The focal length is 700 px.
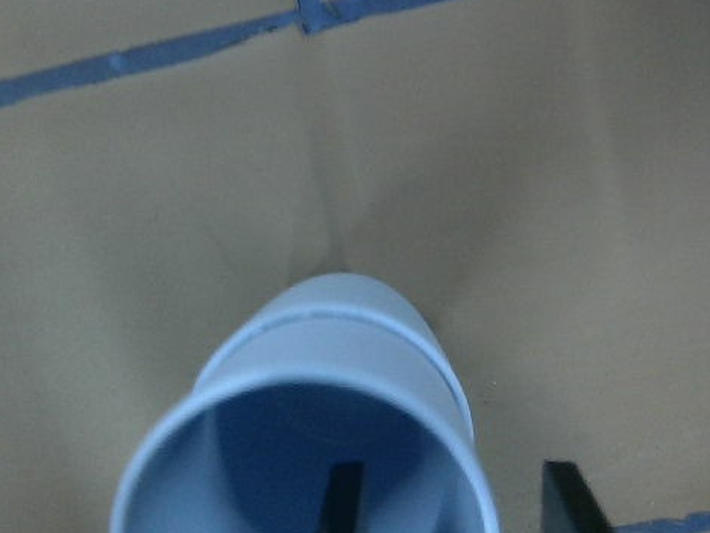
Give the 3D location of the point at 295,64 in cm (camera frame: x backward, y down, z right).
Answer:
(-27.1, -7.8, -2.3)

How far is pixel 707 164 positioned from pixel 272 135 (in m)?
0.17

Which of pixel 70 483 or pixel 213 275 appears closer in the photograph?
pixel 213 275

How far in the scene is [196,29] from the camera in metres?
0.27

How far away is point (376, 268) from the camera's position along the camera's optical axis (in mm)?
283

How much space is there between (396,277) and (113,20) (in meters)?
0.15

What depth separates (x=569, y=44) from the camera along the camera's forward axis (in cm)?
26.0

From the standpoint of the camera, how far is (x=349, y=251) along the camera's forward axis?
0.28 meters

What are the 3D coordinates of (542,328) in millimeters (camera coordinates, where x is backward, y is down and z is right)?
(-282, 25, 76)

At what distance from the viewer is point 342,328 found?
0.18 meters

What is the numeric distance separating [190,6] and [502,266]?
0.16m

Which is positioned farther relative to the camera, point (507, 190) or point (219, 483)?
point (507, 190)

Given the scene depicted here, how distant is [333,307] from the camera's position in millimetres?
209

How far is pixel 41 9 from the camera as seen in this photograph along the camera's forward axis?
10.83 inches

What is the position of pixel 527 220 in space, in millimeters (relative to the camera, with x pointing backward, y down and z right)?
(-274, -18, 68)

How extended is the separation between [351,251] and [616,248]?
106 mm

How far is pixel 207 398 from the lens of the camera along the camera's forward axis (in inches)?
5.52

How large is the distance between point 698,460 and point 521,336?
0.09m

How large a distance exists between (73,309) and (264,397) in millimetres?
110

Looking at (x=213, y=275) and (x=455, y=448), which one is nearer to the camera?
(x=455, y=448)

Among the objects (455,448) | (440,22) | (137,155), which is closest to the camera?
(455,448)

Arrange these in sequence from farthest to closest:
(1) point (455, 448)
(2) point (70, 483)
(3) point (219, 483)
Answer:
(2) point (70, 483) > (3) point (219, 483) > (1) point (455, 448)

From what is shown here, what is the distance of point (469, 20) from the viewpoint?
26.2 centimetres
